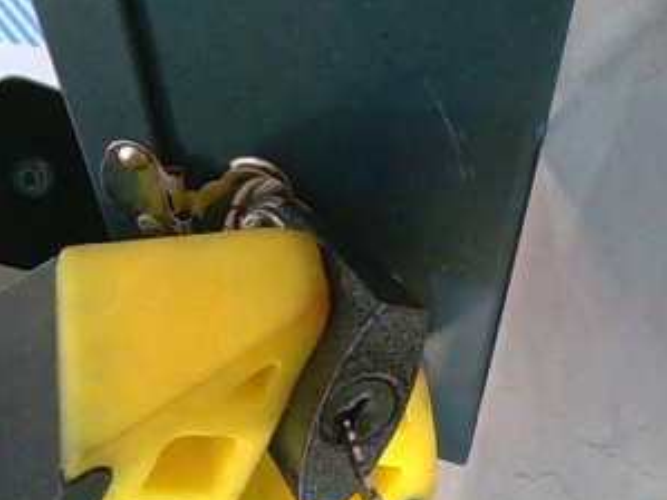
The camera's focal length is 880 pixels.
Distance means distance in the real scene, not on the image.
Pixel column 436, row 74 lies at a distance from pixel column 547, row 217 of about 6.6 in.
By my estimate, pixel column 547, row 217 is 10.6 in from the camera.
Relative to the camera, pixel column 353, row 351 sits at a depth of 4.4 in.
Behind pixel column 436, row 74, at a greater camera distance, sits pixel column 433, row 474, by 1.1 in.
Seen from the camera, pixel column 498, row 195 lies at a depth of 4.9 in.
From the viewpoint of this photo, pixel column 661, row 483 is 7.9 in away.
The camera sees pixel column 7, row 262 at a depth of 7.2 in.
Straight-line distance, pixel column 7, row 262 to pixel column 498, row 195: 4.2 in.
